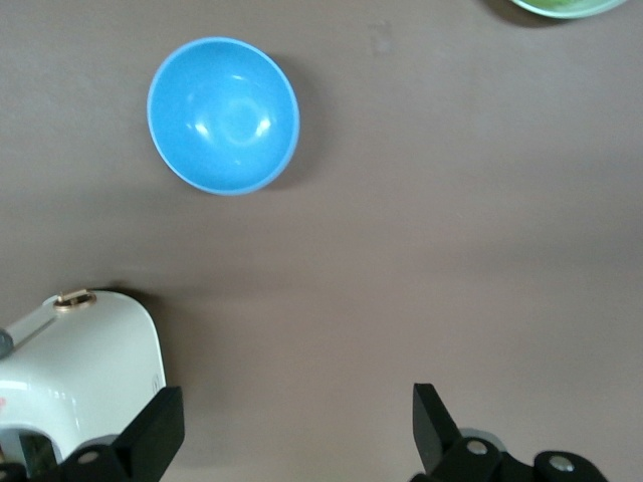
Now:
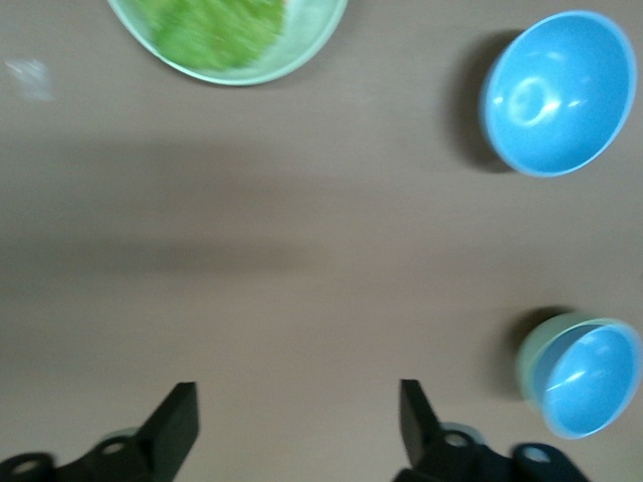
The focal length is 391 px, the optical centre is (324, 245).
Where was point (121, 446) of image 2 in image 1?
on the gripper
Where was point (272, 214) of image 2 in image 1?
[577, 147]
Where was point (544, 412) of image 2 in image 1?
out of view
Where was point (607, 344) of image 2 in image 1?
out of view
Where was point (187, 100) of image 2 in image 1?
[512, 42]
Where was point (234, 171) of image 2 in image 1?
[547, 107]
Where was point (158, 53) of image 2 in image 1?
out of view
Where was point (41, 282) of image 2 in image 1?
[362, 228]
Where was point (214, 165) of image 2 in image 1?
[529, 102]
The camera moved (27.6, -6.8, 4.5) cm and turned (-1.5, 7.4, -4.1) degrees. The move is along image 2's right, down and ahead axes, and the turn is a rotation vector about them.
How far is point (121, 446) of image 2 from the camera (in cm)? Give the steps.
Same point in image 1: it moves with the camera, so can't triangulate
Depth ≈ 10.7 cm
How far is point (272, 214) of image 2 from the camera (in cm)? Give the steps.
Same point in image 1: (577, 147)
Lens distortion: small
With the camera's turn undone = (577, 147) rotated by (1.5, -7.4, 4.1) degrees = (518, 159)
Disparity in x = 518 − 272 = 246 px
Pixels from centre = 518 − 324 = 194 px
Depth = (focal length × move right − pixels from centre × move ahead) ÷ disparity = (391 × 27.6 − 194 × 4.5) ÷ 246 = (10791.6 − 873) ÷ 246 = 9918.6 ÷ 246 = 40.3 cm
